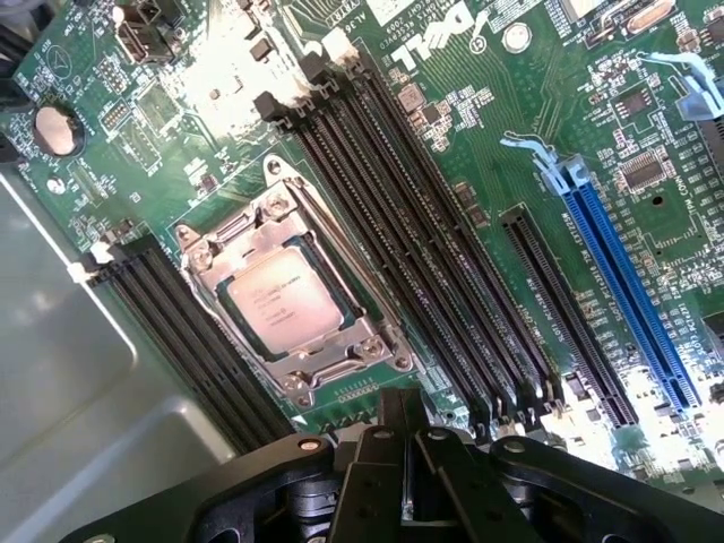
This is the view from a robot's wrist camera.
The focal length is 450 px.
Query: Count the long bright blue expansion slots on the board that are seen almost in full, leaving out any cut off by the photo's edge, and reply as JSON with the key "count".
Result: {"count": 1}
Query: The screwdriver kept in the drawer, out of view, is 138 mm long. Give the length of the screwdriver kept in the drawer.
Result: 138 mm
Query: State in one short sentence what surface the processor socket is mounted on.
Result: It is mounted on a green printed circuit board.
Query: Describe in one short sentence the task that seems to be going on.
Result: A gripper seems to be working on a computer motherboard, near its processor socket.
Query: Quick one: the point at (215, 114) or the point at (127, 394), which is farther out from the camera?
Result: point at (127, 394)
